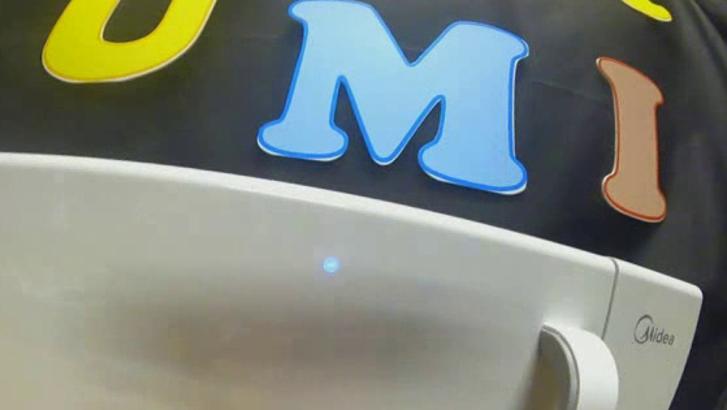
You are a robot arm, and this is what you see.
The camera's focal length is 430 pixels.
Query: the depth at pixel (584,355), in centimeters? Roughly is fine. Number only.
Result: 11
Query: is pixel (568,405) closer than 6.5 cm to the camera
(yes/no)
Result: No
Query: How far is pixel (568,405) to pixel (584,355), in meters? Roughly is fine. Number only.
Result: 0.02
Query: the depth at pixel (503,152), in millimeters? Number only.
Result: 534
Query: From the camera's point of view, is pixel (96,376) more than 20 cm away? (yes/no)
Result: No
